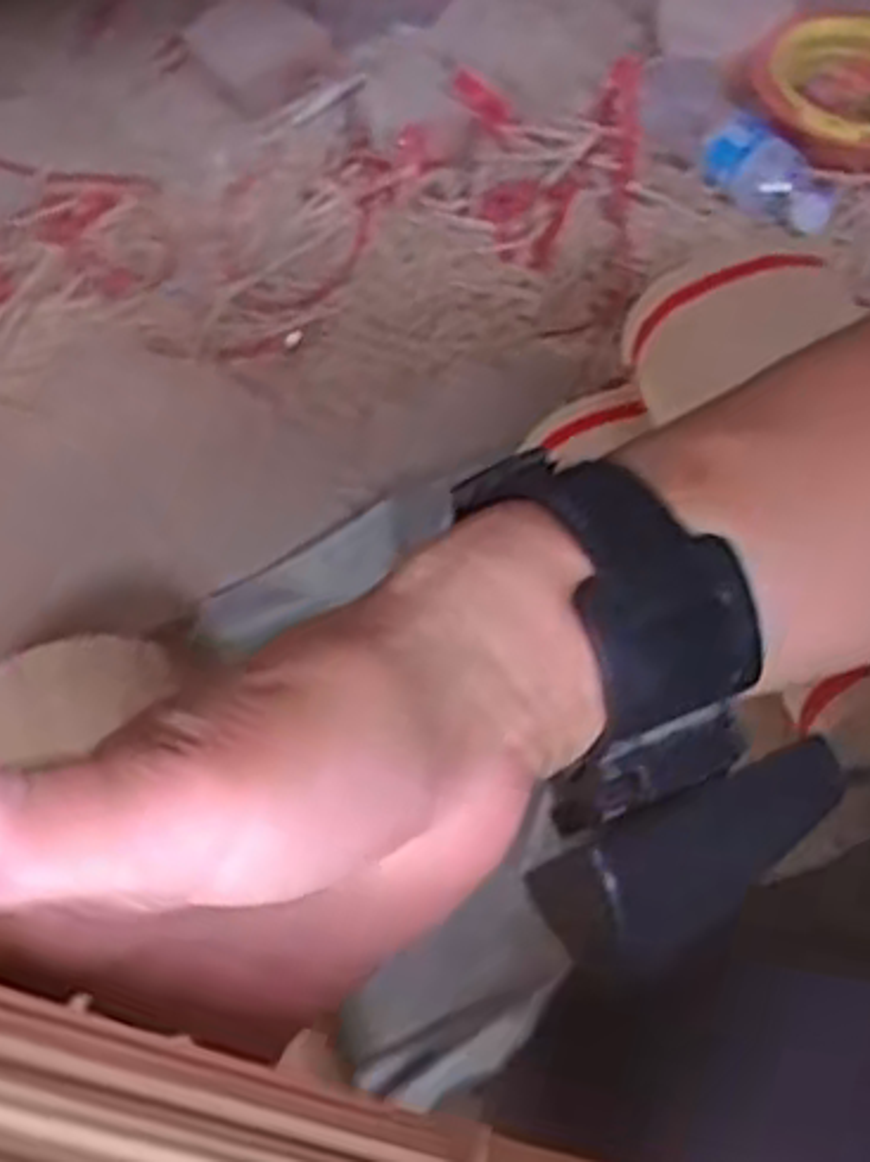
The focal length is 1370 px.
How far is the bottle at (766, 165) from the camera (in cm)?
120.8
